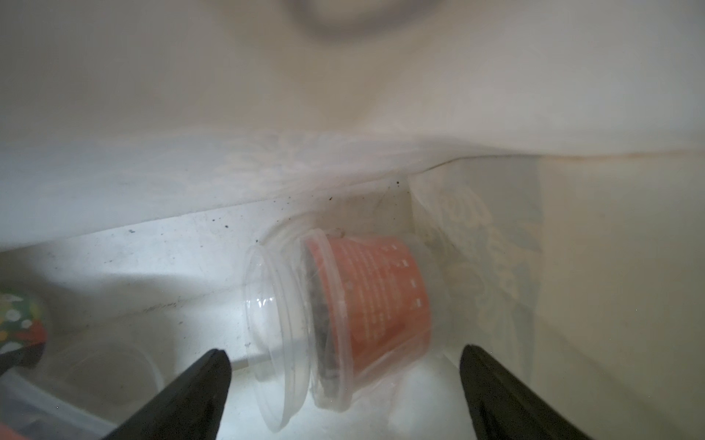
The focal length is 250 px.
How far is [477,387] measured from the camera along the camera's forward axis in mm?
85

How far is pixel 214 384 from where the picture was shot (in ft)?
0.275

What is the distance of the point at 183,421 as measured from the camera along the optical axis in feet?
0.228

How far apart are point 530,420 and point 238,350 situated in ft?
0.487

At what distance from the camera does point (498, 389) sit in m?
0.074

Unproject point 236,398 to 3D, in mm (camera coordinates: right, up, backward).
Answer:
(-68, -104, -153)

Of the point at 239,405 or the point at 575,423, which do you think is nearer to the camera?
the point at 575,423

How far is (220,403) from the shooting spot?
3.48 inches

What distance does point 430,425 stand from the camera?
16.1 cm

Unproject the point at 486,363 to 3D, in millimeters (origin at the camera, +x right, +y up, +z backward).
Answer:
(47, -45, -82)

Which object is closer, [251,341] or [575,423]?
[575,423]

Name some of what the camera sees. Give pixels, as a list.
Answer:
- orange-labelled seed jar [377,297]

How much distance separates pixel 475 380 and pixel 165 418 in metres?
0.095

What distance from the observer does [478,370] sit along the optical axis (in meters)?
0.085

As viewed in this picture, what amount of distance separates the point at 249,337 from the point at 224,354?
0.218 feet

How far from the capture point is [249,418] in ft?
0.496

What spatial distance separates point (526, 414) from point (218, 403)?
0.314 feet
